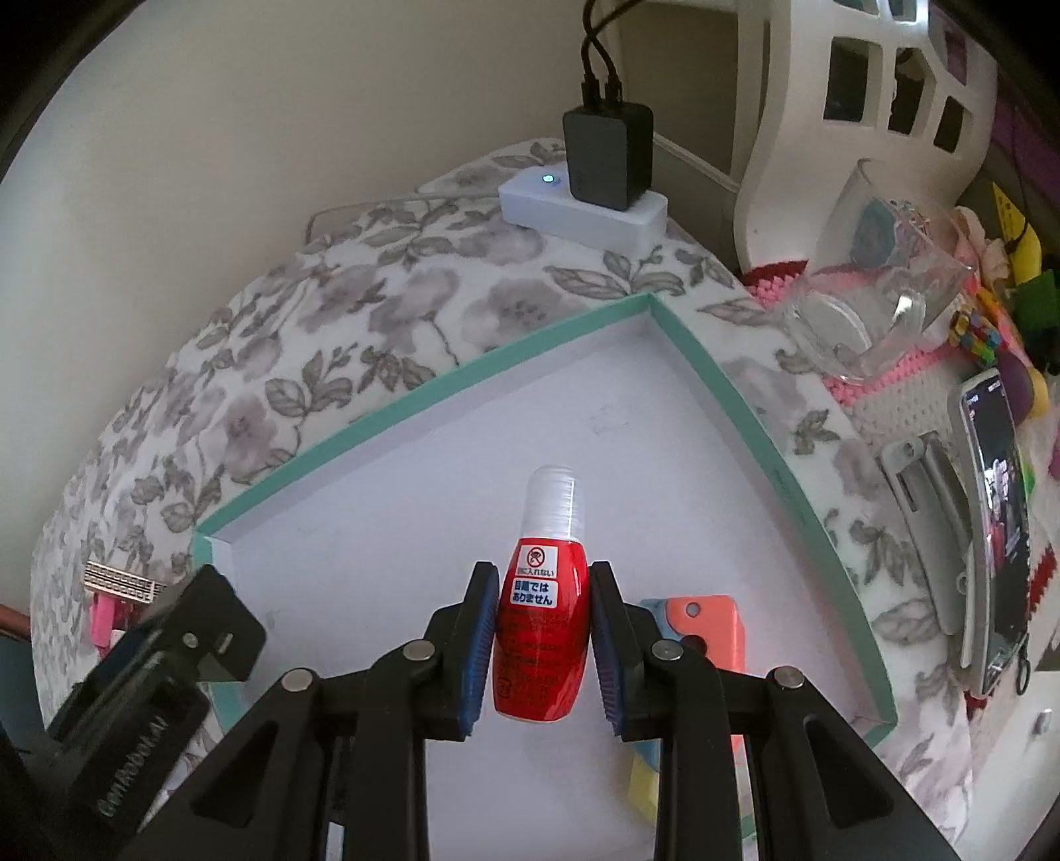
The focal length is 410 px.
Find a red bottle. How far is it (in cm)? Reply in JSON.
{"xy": [542, 645], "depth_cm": 9.8}
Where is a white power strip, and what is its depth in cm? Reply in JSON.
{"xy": [582, 211], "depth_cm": 22.2}
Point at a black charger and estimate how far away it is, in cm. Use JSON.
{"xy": [607, 155], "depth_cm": 17.8}
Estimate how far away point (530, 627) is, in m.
0.10
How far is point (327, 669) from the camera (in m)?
0.17
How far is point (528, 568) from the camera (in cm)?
10.8
